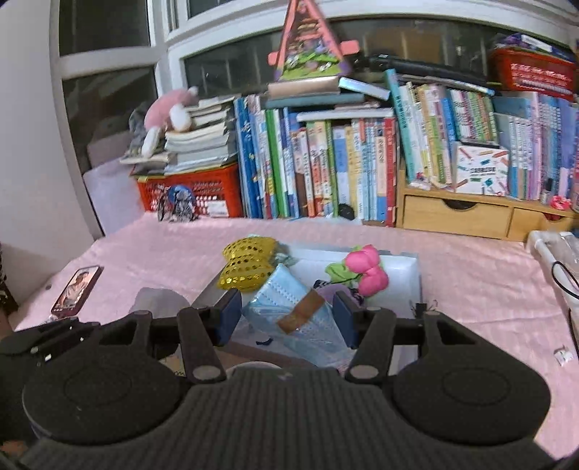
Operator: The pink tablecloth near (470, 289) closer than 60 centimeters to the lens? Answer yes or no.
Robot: Yes
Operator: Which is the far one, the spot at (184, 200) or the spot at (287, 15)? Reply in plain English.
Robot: Between the spot at (184, 200) and the spot at (287, 15), the greater distance from the camera belongs to the spot at (184, 200).
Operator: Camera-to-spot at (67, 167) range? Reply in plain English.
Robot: In this image, the depth of the spot at (67, 167) is roughly 51.7 centimeters.
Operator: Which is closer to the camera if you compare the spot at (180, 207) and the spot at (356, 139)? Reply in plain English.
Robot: Of the two, the spot at (180, 207) and the spot at (356, 139), the one nearest the camera is the spot at (356, 139).
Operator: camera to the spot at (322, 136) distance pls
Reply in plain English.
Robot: From the lens, the spot at (322, 136) is about 54.0 centimeters away.
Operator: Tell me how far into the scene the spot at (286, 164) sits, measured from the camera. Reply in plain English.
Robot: The estimated depth of the spot at (286, 164) from the camera is 59.2 centimeters.
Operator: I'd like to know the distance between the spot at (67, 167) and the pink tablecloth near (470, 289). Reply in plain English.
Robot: Taking depth into account, the spot at (67, 167) and the pink tablecloth near (470, 289) are 91.1 centimeters apart.
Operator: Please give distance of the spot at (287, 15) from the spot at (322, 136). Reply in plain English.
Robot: The estimated distance from the spot at (322, 136) to the spot at (287, 15) is 31.0 centimeters.
